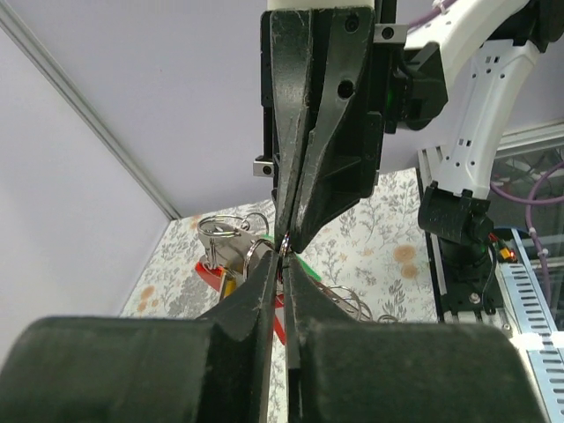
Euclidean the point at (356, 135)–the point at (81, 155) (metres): 0.846
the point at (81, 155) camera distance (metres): 0.833
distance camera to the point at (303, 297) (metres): 0.094
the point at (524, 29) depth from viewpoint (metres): 0.389
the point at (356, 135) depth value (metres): 0.186
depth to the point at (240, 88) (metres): 0.759
